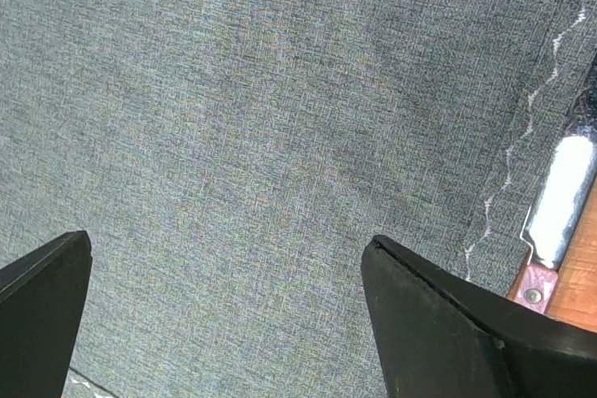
* **the knife located at (591, 118) camera range (centimetres):** 19.6
